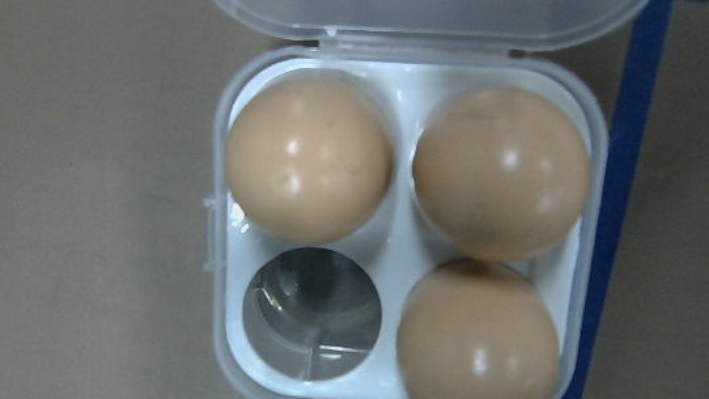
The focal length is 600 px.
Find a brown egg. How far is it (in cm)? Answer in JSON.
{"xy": [479, 343], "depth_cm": 14.6}
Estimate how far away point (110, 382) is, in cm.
21.8
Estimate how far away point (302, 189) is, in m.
0.138
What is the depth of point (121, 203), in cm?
20.4
